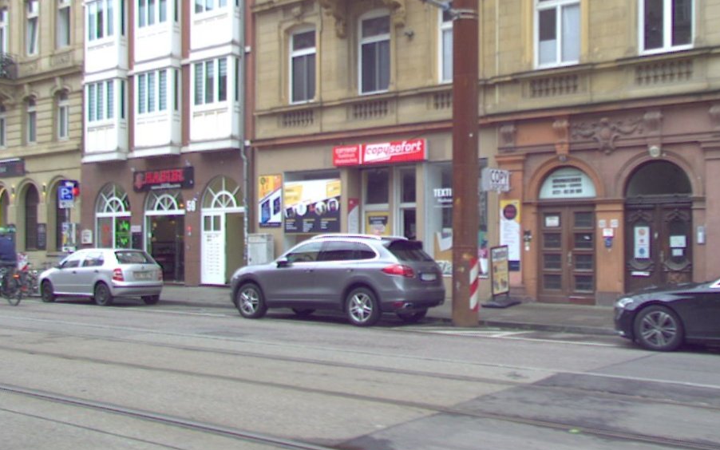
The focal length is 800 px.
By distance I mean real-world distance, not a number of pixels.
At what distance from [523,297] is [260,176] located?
360 inches

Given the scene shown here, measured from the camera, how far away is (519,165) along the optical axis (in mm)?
18151

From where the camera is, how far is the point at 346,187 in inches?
847

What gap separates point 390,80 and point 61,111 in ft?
51.5

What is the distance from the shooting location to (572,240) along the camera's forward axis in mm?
17570

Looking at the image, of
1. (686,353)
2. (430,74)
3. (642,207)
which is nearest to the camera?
(686,353)

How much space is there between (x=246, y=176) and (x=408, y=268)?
10.2 m

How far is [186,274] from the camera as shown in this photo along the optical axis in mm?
25535

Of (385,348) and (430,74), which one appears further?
(430,74)

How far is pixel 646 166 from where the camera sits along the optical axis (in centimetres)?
1660

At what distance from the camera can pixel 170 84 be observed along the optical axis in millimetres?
25565

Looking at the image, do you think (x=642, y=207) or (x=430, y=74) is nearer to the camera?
(x=642, y=207)

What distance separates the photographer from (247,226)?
2691 cm

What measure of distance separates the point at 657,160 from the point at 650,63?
195cm

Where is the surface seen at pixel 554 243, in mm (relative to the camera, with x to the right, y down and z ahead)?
(4438, 411, 17977)

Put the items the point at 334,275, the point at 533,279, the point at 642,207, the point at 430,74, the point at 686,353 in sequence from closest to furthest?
the point at 686,353 → the point at 334,275 → the point at 642,207 → the point at 533,279 → the point at 430,74

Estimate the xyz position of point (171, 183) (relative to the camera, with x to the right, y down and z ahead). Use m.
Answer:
(-6.06, -1.28, 26.00)

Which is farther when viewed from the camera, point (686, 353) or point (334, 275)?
point (334, 275)

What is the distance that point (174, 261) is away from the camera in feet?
94.3

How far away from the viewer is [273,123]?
76.5 feet

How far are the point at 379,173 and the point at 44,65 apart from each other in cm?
1630

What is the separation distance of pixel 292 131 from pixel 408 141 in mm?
4002

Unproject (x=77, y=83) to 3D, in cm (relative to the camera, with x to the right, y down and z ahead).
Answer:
(-1030, -503, 2967)
